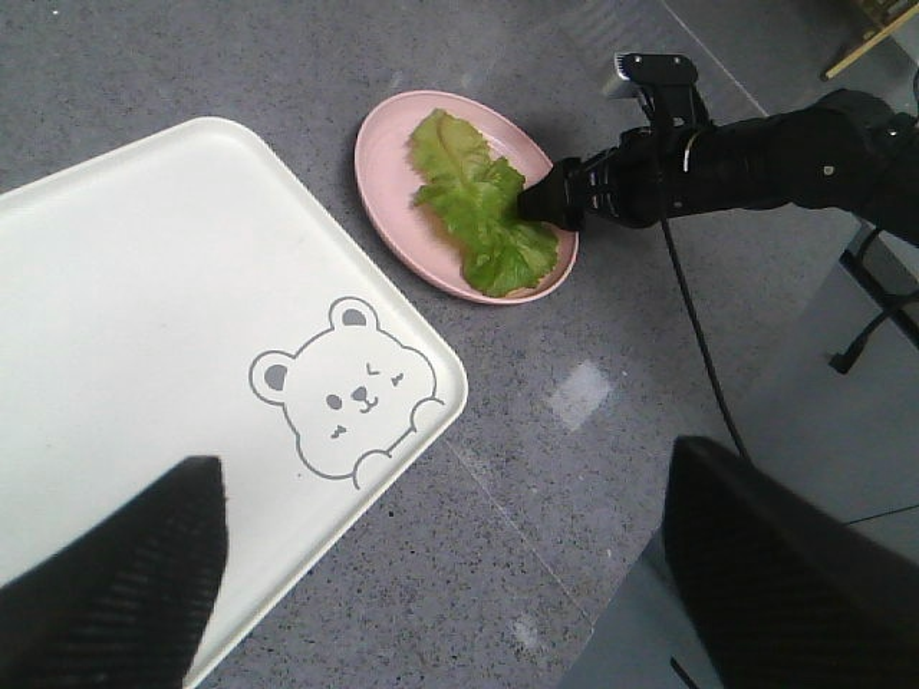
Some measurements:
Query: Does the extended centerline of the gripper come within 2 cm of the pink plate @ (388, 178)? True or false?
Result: False.
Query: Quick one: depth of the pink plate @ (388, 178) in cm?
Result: 54.3
